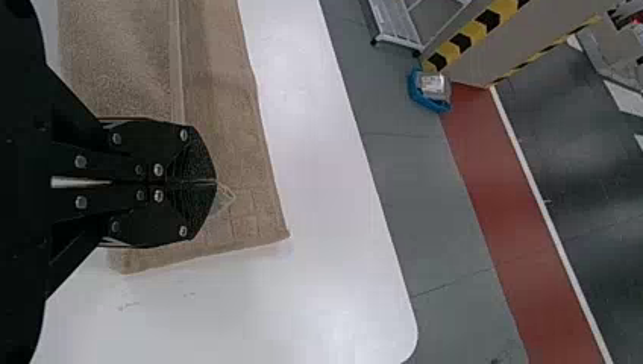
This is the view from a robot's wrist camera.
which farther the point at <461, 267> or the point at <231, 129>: the point at <461, 267>
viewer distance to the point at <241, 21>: 46.4 cm
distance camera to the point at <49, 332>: 24.8 cm
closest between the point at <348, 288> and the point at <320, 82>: the point at <348, 288>
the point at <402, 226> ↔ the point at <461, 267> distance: 43.7 cm
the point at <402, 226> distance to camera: 162.8 cm
